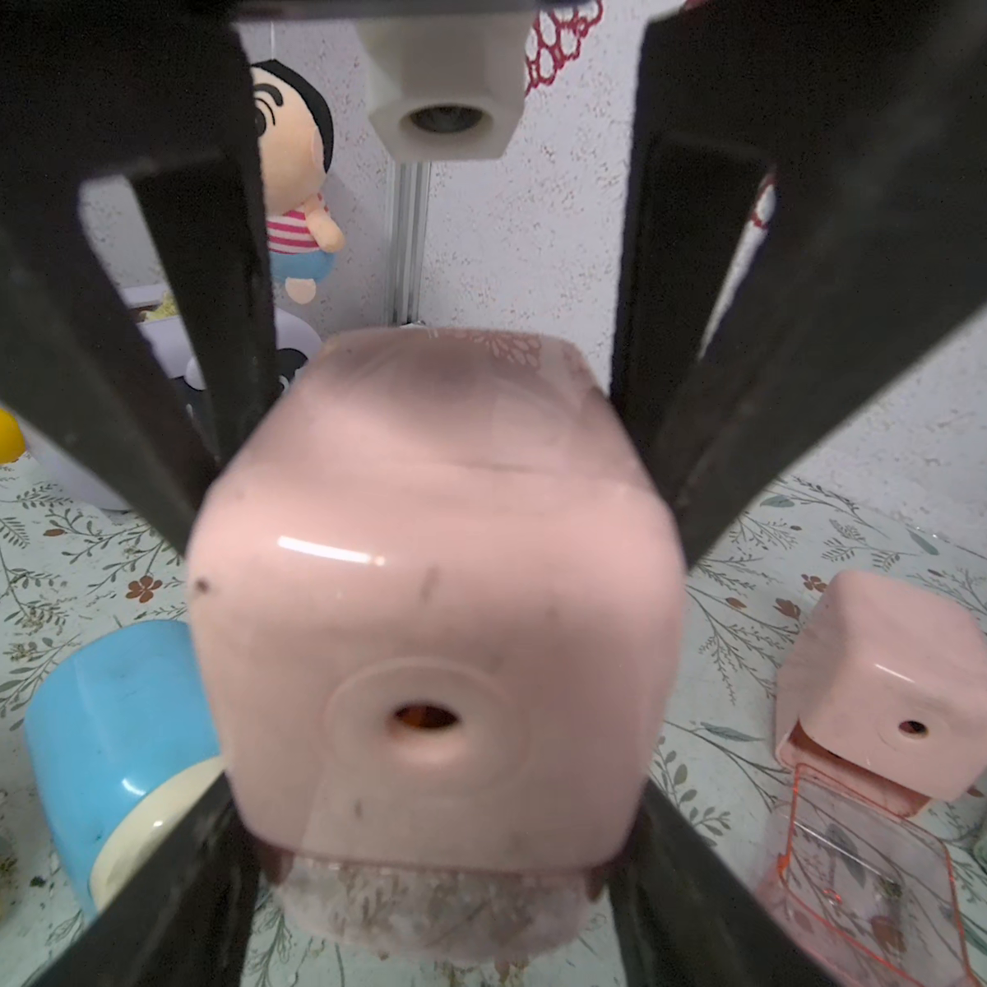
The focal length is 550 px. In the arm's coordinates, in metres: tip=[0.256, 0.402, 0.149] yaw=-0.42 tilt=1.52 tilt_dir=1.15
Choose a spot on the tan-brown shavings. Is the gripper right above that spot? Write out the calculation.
Tan-brown shavings: at (446, 915)
Where the gripper would land: (436, 799)
Gap right in the picture ≈ 0.001 m
Gap up in the picture ≈ -0.019 m
Picture right, in the arm's axes = (cos(yaw), sin(yaw)) = (cos(-0.42), sin(-0.42)) = (0.913, -0.408)
Picture up, in the arm's axes = (-sin(yaw), cos(yaw)) = (0.408, 0.913)
Move = gap right * picture right + gap up * picture up = 0.001 * (0.913, -0.408) + (-0.019) * (0.408, 0.913) = (-0.007, -0.018) m
New position = tip + move = (0.256, 0.402) + (-0.007, -0.018) = (0.249, 0.384) m
Distance to move = sqrt((-0.007)^2 + (-0.018)^2) = 0.019 m
Lined up (within 0.02 m)? 0.019 < 0.02, so yes
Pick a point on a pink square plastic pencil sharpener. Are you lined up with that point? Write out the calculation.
Pink square plastic pencil sharpener: at (435, 597)
Where the gripper would land: (436, 799)
Gap right in the picture ≈ -0.004 m
Gap up in the picture ≈ -0.019 m, ignoring height (the point only appears above the landing spot because of the viewpoint)
Picture right, in the arm's axes = (cos(yaw), sin(yaw)) = (cos(-0.42), sin(-0.42)) = (0.913, -0.408)
Picture up, in the arm's axes = (-sin(yaw), cos(yaw)) = (0.408, 0.913)
Move = gap right * picture right + gap up * picture up = -0.004 * (0.913, -0.408) + (-0.019) * (0.408, 0.913) = (-0.011, -0.016) m
New position = tip + move = (0.256, 0.402) + (-0.011, -0.016) = (0.245, 0.386) m
Distance to move = sqrt((-0.011)^2 + (-0.016)^2) = 0.019 m
Lined up (within 0.02 m)? 0.019 < 0.02, so yes
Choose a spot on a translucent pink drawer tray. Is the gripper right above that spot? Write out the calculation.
Translucent pink drawer tray: at (333, 899)
Where the gripper would land: (436, 799)
Gap right in the picture ≈ -0.015 m
Gap up in the picture ≈ -0.019 m
Picture right, in the arm's axes = (cos(yaw), sin(yaw)) = (cos(-0.42), sin(-0.42)) = (0.913, -0.408)
Picture up, in the arm's axes = (-sin(yaw), cos(yaw)) = (0.408, 0.913)
Move = gap right * picture right + gap up * picture up = -0.015 * (0.913, -0.408) + (-0.019) * (0.408, 0.913) = (-0.021, -0.011) m
New position = tip + move = (0.256, 0.402) + (-0.021, -0.011) = (0.235, 0.391) m
Distance to move = sqrt((-0.021)^2 + (-0.011)^2) = 0.024 m
Lined up (within 0.02 m)? 0.024 >= 0.02, so no
